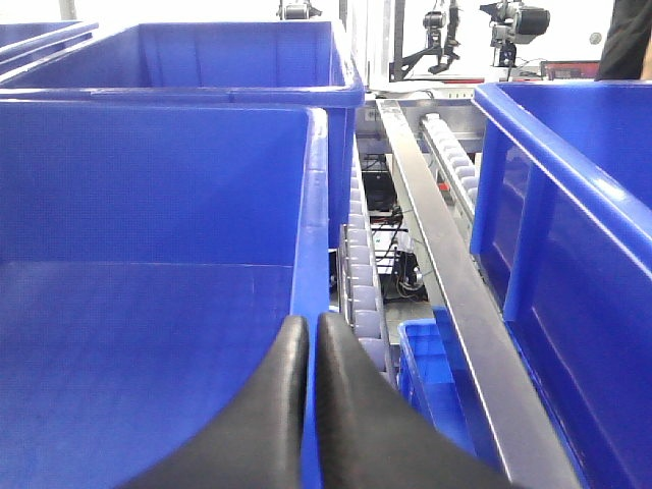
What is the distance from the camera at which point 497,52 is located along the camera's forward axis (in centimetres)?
195.9

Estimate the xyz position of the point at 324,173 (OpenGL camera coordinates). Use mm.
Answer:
(6, 31, -314)

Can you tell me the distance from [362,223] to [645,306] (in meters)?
0.360

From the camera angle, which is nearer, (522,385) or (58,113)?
(522,385)

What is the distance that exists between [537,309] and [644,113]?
22.3 cm

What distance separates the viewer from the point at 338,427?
0.076 metres

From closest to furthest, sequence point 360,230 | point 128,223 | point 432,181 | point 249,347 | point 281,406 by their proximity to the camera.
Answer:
point 281,406, point 249,347, point 128,223, point 360,230, point 432,181

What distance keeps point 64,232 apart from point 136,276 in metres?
0.079

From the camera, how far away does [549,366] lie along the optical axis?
353 millimetres

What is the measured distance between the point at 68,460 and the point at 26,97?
305 mm

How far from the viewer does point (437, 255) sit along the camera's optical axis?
0.492 m

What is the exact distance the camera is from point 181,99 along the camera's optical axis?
42.7 cm

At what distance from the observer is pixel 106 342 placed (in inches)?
15.93

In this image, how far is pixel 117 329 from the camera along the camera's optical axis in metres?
0.418

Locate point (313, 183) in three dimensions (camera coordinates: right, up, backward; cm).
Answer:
(-0.1, 2.3, -29.9)

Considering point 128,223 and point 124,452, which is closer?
point 124,452

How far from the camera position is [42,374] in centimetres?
37.6

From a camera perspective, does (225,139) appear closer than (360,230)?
Yes

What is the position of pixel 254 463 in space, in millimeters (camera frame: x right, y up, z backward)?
(-7, -29, -62)

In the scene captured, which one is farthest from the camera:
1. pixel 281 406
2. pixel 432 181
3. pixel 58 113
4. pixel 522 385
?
pixel 432 181

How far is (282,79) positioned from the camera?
902 millimetres

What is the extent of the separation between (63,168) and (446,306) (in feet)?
1.163

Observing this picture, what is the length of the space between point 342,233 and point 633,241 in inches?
13.94
